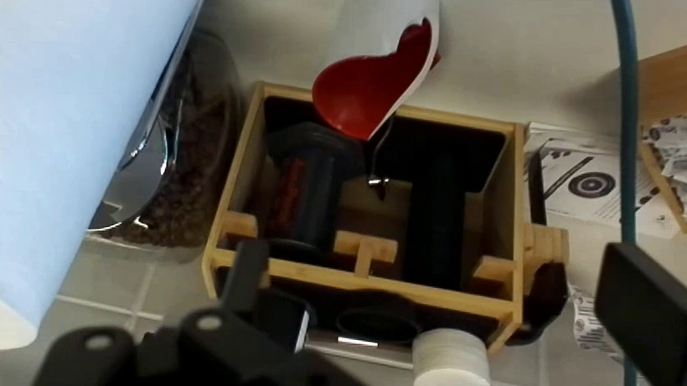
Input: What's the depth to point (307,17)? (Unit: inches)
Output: Around 20.0 in.
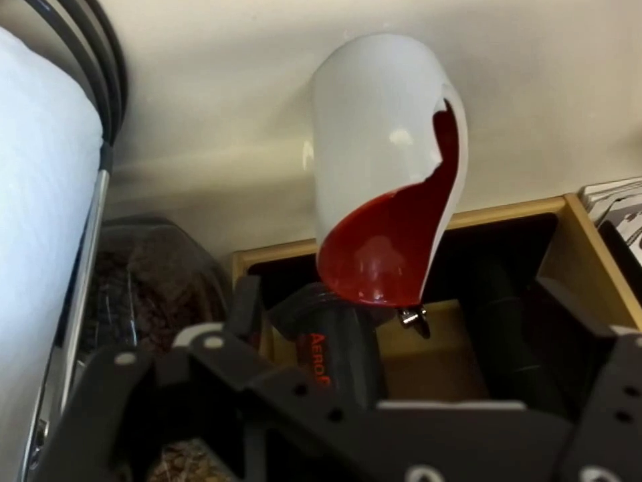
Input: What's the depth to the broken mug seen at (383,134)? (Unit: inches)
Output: Around 7.7 in.
